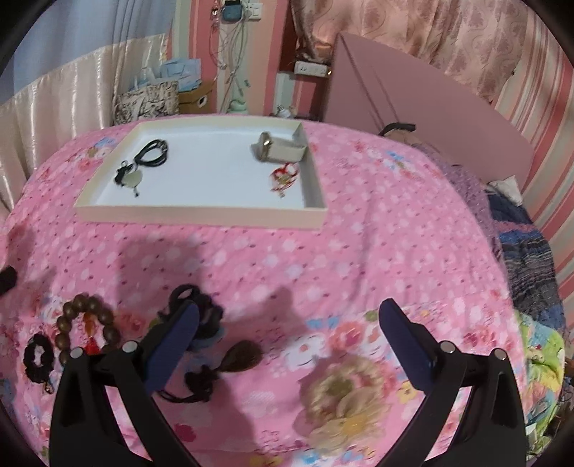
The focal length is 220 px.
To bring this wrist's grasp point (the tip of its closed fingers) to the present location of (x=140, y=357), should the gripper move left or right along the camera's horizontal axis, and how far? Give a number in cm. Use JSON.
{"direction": "left", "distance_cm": 5.4}

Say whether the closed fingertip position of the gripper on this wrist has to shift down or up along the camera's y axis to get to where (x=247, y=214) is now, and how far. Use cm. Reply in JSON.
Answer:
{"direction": "up", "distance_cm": 5.9}

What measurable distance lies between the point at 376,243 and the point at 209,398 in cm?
23.9

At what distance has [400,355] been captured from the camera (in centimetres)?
7.7

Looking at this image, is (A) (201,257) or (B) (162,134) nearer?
(A) (201,257)

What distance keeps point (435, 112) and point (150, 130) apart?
126.0 centimetres

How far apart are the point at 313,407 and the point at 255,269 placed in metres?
0.14

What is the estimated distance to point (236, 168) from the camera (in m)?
0.31

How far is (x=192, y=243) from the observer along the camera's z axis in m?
0.23

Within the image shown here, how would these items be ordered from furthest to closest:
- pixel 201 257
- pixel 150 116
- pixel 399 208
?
pixel 150 116, pixel 399 208, pixel 201 257

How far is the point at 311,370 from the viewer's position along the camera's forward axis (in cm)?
16.2

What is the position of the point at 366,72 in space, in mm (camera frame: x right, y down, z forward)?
(352, -729, 745)

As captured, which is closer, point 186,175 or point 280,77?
point 186,175

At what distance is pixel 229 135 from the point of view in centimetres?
37.4

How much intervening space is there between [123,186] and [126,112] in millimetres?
545

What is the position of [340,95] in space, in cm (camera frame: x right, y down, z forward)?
(23.8, -62.3, 82.0)

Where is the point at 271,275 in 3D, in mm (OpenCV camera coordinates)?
(-15, 39, 217)

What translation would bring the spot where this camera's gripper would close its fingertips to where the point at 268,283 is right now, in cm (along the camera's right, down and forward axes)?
(-1.9, 1.0, 8.1)

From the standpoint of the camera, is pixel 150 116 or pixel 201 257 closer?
pixel 201 257

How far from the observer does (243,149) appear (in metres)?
0.35

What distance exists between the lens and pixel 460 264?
0.25m

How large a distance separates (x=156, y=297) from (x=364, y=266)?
0.22 meters

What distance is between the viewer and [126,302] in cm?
16.9

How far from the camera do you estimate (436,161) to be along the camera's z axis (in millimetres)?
738

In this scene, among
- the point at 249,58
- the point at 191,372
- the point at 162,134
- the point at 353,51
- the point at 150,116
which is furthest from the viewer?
the point at 249,58

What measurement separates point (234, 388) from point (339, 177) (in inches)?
12.11

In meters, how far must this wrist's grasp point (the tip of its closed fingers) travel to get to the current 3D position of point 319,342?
0.08
